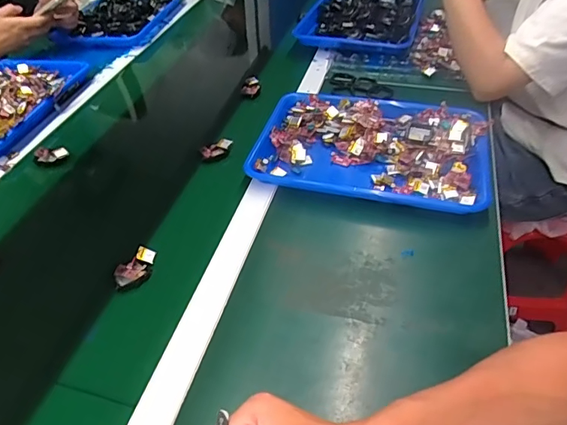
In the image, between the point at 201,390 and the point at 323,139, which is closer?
the point at 201,390

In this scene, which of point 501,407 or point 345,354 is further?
point 345,354

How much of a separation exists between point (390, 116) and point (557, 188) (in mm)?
424

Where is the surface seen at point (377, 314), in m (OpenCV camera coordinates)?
(0.101, 0.111, 0.514)

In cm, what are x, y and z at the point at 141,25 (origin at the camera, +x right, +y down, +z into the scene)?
(-34.9, -45.9, 114.1)

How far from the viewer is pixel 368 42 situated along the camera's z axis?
37.16 inches

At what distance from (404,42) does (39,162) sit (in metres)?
0.720

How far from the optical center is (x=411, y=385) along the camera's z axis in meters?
0.455

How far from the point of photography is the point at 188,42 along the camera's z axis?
1386 mm

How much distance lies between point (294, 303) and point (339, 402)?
11.8 centimetres

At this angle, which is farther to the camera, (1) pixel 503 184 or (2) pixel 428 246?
(1) pixel 503 184

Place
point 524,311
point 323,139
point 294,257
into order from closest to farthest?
point 294,257 → point 323,139 → point 524,311

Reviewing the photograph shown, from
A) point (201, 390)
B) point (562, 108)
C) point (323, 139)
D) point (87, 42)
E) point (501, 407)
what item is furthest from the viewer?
point (87, 42)

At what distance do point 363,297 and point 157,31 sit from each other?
3.057 feet

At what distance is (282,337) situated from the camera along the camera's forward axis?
493 millimetres

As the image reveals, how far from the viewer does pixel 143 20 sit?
1.158 metres

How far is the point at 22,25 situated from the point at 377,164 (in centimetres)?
83.3

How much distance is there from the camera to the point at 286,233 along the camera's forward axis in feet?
1.997

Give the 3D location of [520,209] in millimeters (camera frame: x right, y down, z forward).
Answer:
(484, -5, 984)

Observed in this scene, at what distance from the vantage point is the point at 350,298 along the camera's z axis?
530 millimetres

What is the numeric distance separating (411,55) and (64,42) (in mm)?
807

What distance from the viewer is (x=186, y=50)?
142.6cm

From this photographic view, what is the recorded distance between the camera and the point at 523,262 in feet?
4.495
